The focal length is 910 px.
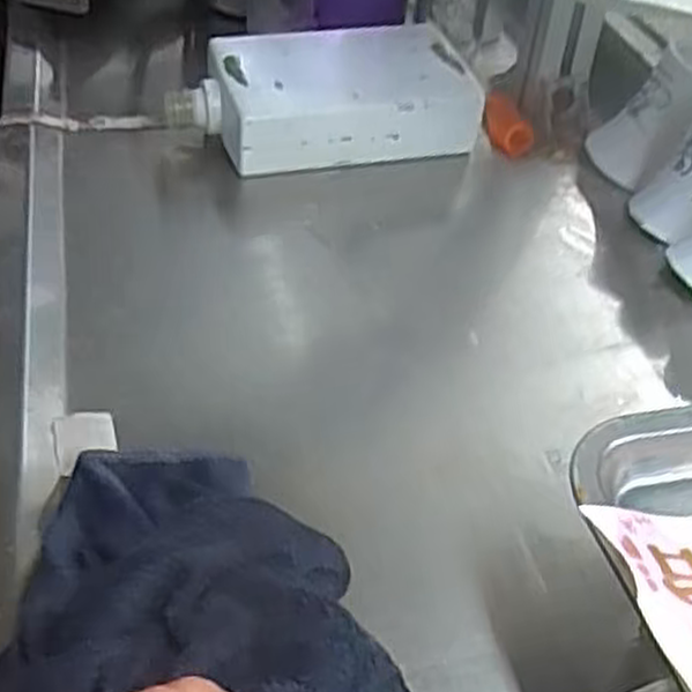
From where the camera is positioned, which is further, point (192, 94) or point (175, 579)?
point (192, 94)

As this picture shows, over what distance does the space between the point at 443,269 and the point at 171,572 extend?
0.444m

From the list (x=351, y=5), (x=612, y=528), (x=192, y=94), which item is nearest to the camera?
(x=612, y=528)

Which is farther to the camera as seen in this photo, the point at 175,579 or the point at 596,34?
the point at 596,34

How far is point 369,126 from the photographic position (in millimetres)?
612

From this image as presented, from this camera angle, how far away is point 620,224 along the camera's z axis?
0.612 m

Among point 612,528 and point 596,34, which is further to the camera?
point 596,34

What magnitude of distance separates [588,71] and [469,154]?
112 mm

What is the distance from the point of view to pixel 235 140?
0.610 metres

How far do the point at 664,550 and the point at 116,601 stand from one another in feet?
0.636

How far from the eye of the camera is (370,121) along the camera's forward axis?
60.9 cm

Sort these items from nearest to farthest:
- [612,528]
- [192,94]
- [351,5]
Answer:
1. [612,528]
2. [192,94]
3. [351,5]

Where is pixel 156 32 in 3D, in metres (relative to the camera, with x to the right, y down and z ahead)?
(-0.160, -0.263, 0.770)

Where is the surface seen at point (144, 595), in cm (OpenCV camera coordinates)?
(-7.1, 8.8, 31.6)

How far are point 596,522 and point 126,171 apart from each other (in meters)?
0.460

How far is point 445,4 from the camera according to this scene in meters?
0.730

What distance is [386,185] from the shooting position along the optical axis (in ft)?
2.133

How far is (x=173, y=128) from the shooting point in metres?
0.634

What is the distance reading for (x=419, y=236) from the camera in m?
0.681

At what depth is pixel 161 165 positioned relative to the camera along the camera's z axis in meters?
0.651

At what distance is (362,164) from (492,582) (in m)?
0.334

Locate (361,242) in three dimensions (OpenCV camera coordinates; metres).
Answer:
(0.010, -0.076, 0.675)

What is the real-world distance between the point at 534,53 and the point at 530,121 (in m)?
0.059
